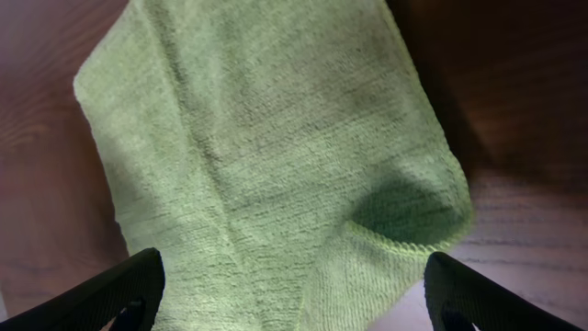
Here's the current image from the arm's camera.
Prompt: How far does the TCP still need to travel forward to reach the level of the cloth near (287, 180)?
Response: approx. 83 millimeters

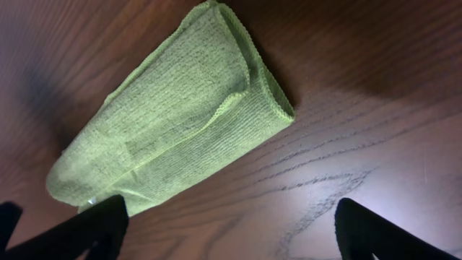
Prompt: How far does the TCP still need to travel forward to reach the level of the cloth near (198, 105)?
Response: approx. 91 millimeters

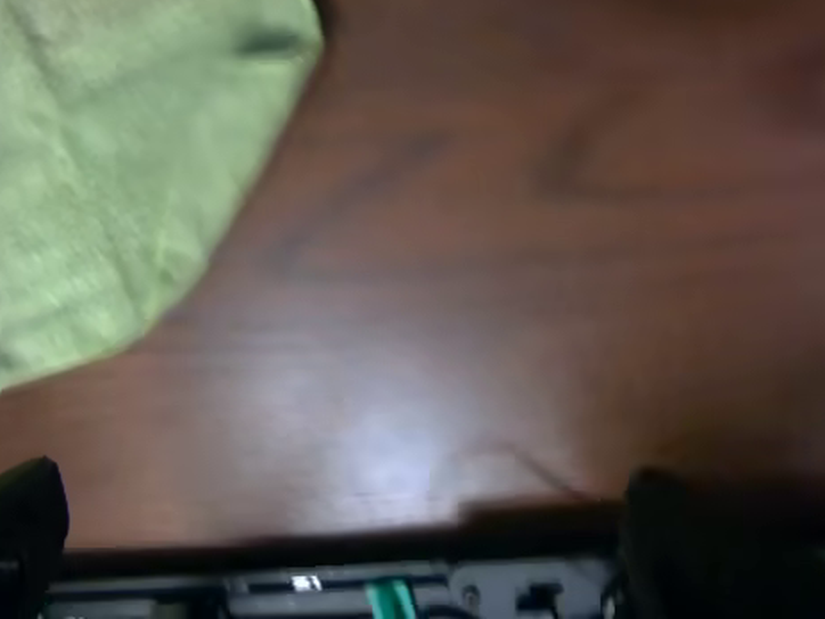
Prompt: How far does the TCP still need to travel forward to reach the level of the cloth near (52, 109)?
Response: approx. 244 millimeters

